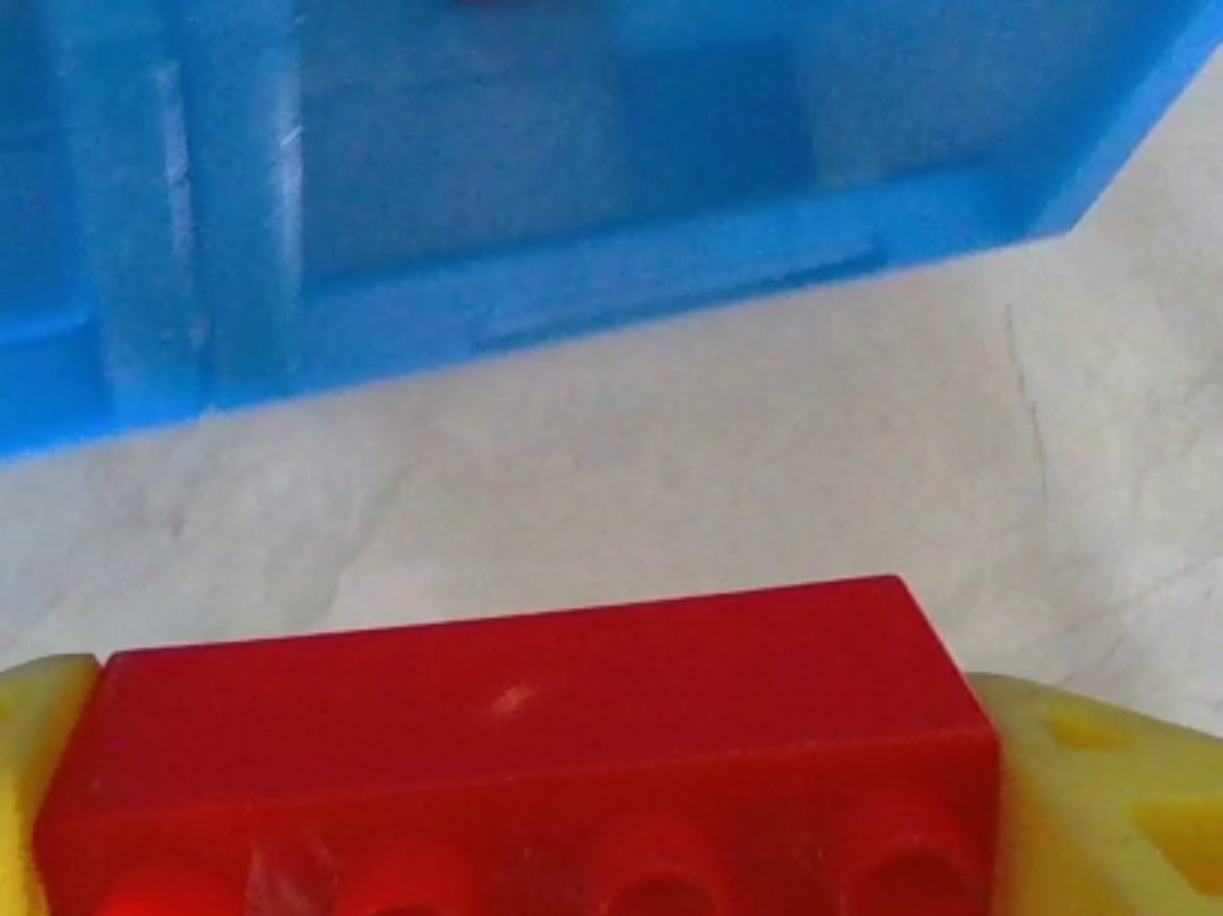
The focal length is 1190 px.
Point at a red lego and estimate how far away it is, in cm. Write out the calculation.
Pixel: (679, 806)
Edges: (49, 796), (995, 796)
Size in pixels = 995 − 49 = 946 px
Actual size ≈ 6.1 cm
Depth = focal length × actual size / size in pixels = 1190 × 6.1 / 946 = 7.7 cm
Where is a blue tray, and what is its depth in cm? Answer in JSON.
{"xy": [131, 134], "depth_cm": 11.7}
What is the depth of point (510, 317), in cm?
17.7
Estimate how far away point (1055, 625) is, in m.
0.27
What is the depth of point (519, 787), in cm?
7.3
